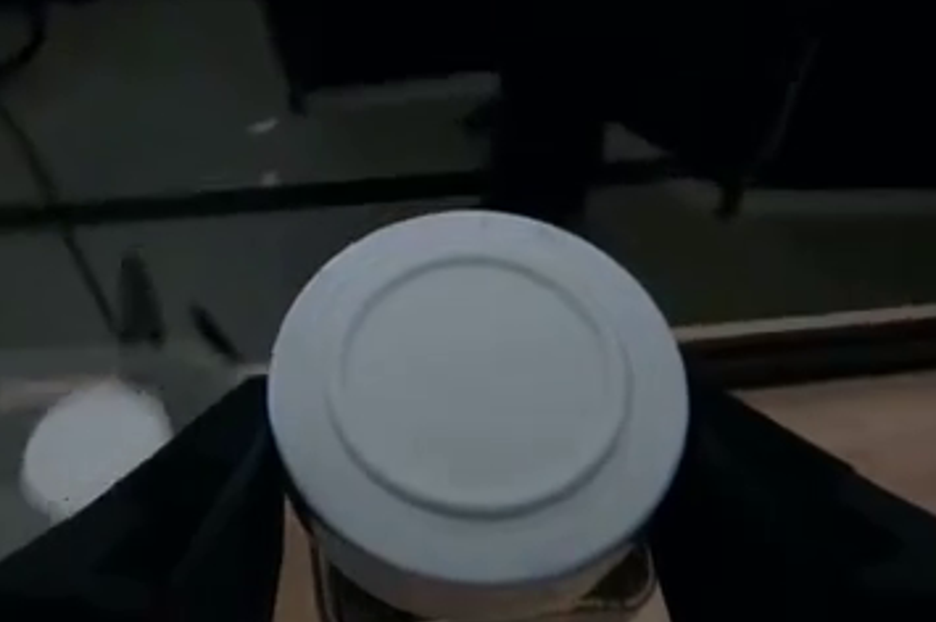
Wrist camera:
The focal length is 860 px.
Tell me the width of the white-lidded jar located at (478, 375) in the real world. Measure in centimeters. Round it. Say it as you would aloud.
four centimetres
